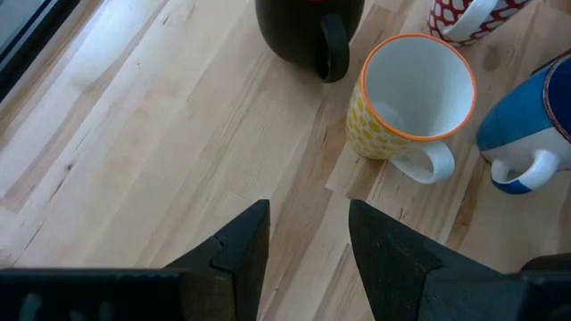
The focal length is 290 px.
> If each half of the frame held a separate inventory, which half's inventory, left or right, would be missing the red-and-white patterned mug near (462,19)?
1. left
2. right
1
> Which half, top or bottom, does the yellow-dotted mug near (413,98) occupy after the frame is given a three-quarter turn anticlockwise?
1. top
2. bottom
2
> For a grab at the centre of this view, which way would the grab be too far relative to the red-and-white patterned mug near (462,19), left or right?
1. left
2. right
1
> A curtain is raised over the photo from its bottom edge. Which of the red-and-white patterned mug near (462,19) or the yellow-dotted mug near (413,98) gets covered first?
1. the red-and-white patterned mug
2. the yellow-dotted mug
2
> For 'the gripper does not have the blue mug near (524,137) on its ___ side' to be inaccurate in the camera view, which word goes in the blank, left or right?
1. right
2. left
1
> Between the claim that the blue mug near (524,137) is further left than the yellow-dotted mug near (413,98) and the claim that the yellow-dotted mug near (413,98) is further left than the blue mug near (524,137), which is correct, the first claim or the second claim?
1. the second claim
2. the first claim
1
